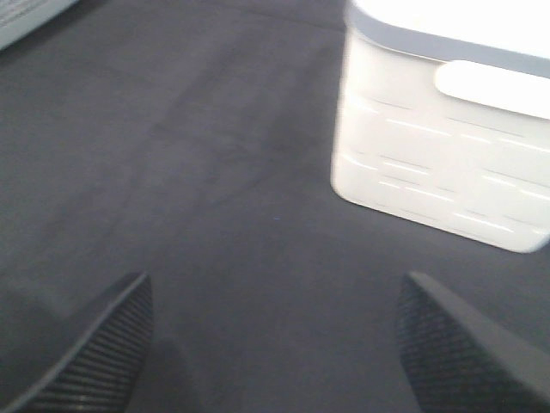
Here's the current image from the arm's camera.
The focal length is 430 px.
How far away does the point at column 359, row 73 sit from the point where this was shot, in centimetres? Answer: 30.8
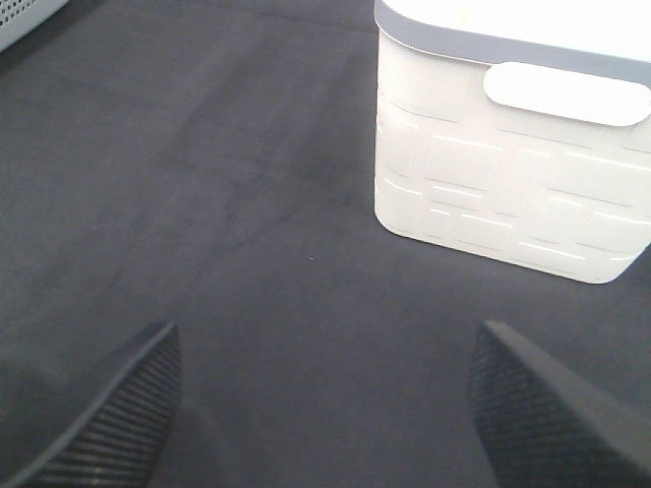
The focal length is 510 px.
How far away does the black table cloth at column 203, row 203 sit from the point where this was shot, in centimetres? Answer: 47.7
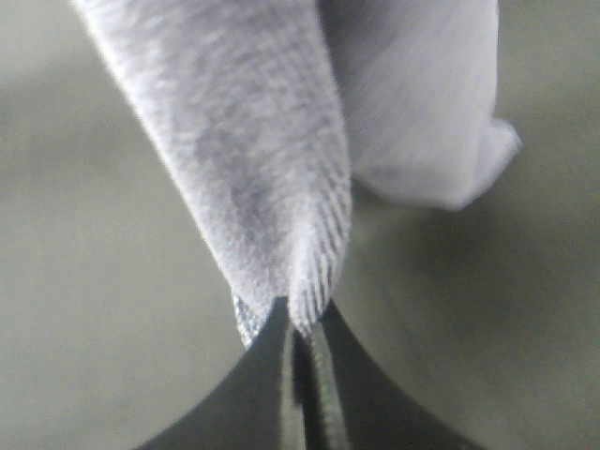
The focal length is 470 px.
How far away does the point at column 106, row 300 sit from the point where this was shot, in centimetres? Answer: 25.2
